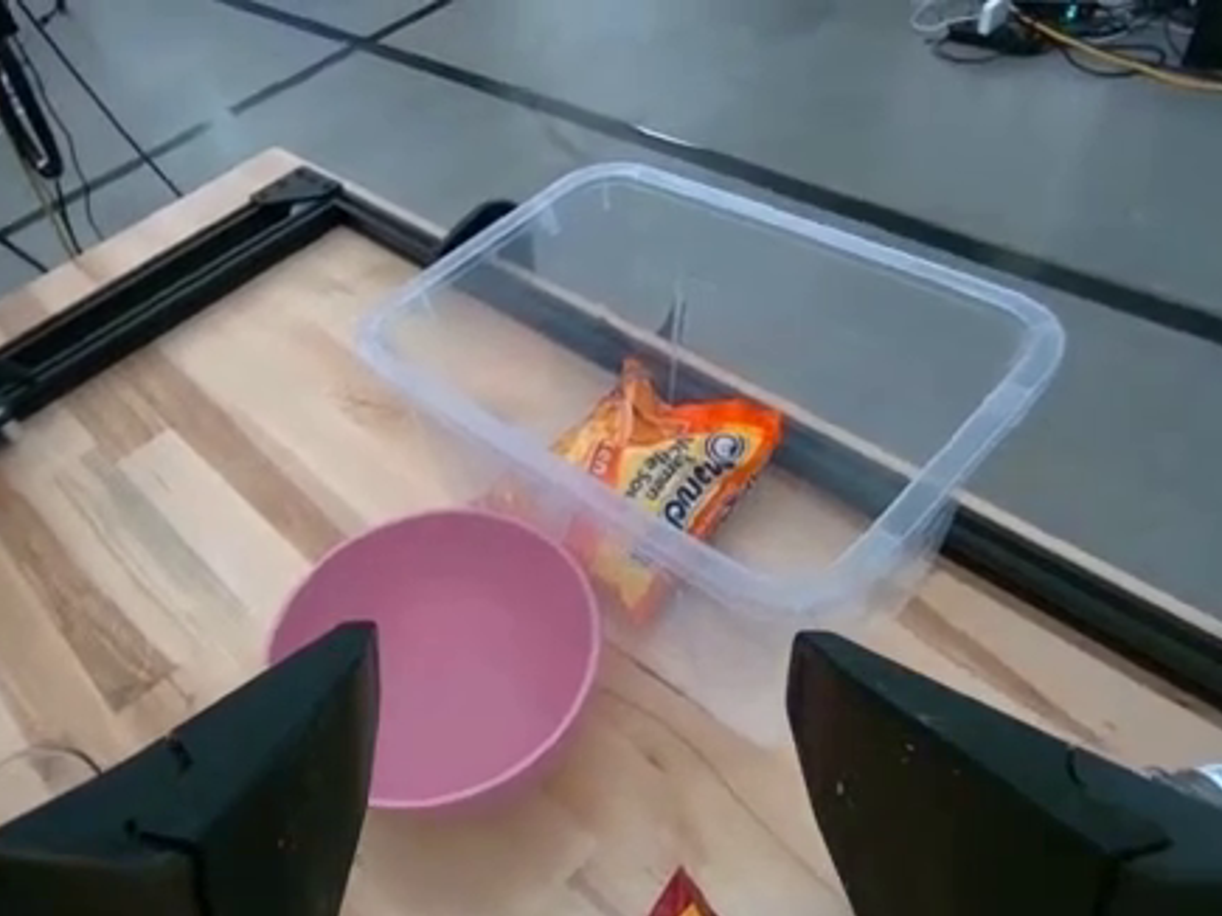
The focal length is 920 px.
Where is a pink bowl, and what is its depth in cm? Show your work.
Location: (442, 653)
Opposite edges: (367, 532), (532, 763)
Span in the image = √((532 − 367)² + (763 − 532)²) = 284 px
True span ≈ 13.4 cm
Depth = focal length × true span ÷ span in the image = 920 × 13.4 ÷ 284 = 43.4 cm
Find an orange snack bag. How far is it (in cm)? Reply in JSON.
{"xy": [667, 467], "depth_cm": 47.9}
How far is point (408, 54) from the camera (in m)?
3.25
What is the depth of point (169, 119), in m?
3.22
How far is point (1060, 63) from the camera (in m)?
2.55
